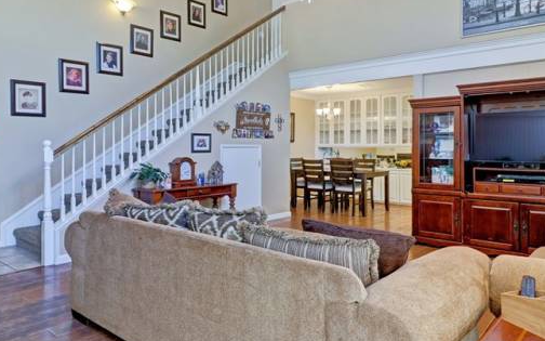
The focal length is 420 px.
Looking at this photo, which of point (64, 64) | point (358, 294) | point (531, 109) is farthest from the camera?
point (64, 64)

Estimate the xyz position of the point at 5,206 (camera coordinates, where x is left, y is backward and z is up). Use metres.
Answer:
(3.18, -5.13, -0.42)

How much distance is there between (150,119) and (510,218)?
15.7ft

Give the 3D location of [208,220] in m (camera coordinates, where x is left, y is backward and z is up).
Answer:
(0.34, -2.23, -0.26)

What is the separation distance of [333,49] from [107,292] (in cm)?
508

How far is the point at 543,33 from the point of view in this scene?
460 centimetres

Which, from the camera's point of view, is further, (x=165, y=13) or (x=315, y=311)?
(x=165, y=13)

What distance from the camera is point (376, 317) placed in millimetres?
1420

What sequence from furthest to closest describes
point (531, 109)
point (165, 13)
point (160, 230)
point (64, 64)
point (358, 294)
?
point (165, 13) > point (64, 64) > point (531, 109) > point (160, 230) > point (358, 294)

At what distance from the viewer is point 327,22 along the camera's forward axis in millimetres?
6572

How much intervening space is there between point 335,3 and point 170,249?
541cm

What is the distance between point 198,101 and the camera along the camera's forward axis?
6081 mm

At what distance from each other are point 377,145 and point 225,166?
419 centimetres

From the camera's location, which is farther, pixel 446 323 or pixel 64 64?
pixel 64 64

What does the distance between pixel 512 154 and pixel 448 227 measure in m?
1.08

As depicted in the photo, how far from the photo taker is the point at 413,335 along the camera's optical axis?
137 centimetres

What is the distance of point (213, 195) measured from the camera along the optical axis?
582cm

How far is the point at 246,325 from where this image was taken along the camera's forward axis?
5.97 feet

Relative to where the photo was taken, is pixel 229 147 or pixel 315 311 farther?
pixel 229 147

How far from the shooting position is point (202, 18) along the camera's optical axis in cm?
710

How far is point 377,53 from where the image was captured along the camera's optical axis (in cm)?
598

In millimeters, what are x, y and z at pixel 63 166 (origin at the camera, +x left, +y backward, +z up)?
(2439, -4978, 56)

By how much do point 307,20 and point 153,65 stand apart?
8.46 ft
